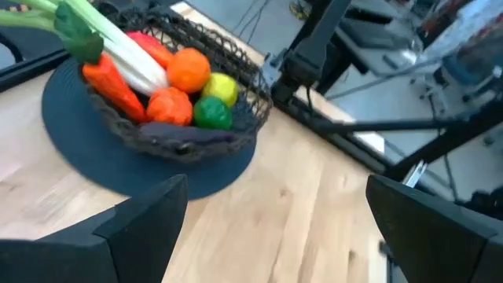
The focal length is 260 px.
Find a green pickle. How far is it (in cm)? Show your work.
Location: (212, 111)
Endpoints: (193, 111), (231, 113)
Span in pixels = sqrt((231 - 193)^2 + (113 - 111)^2) = 38 px
Real span: about 6.6 cm
Distance from the camera = focal length * real span / span in pixels = 260 * 6.6 / 38 = 45.2 cm
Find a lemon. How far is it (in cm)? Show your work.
Location: (221, 87)
Endpoints: (207, 82), (237, 95)
Span in pixels = sqrt((237 - 207)^2 + (95 - 82)^2) = 33 px
Real span: about 6.2 cm
Distance from the camera = focal length * real span / span in pixels = 260 * 6.2 / 33 = 48.8 cm
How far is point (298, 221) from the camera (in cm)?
47.4
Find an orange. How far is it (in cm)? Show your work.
Location: (189, 69)
Endpoints: (170, 60), (207, 79)
Span in pixels = sqrt((207 - 170)^2 + (79 - 60)^2) = 42 px
Real span: about 6.9 cm
Distance from the camera = focal length * real span / span in pixels = 260 * 6.9 / 42 = 42.7 cm
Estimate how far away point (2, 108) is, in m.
0.36
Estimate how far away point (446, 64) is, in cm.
374.2
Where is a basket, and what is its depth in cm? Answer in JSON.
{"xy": [182, 32], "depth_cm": 61.7}
